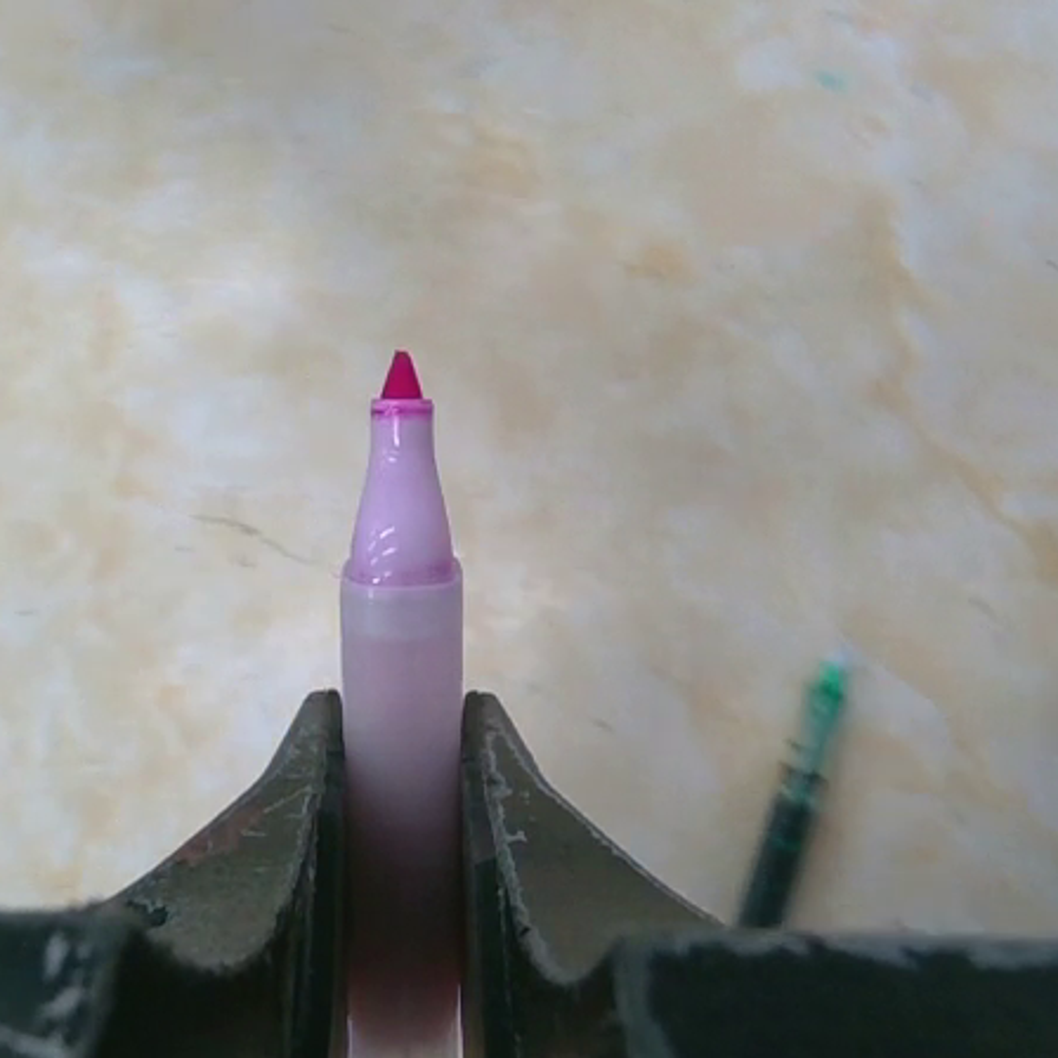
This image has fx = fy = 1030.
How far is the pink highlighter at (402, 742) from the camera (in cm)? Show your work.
Real span ≈ 1.3 cm
Opposite edges: (345, 742), (459, 742)
Span in pixels = 459 − 345 = 114 px
Depth = focal length × real span / span in pixels = 1030 × 1.3 / 114 = 11.7 cm
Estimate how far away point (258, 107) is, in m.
0.272
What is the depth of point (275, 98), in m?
0.271
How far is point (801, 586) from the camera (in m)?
0.228
